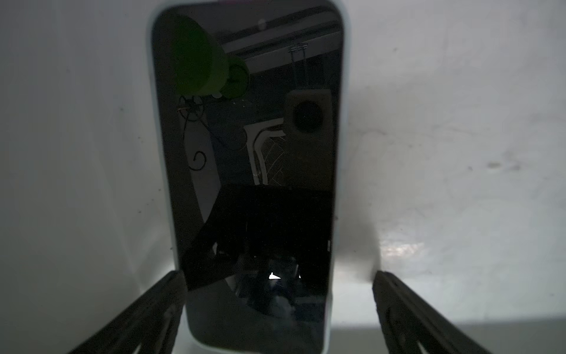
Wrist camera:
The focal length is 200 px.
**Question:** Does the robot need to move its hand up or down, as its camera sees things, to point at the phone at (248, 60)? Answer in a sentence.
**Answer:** The answer is up.

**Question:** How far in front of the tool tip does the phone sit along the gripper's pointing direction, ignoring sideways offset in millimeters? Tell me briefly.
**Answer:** Around 24 mm forward.

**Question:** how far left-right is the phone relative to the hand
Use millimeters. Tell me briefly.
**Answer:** Estimate: 12 mm to the left.

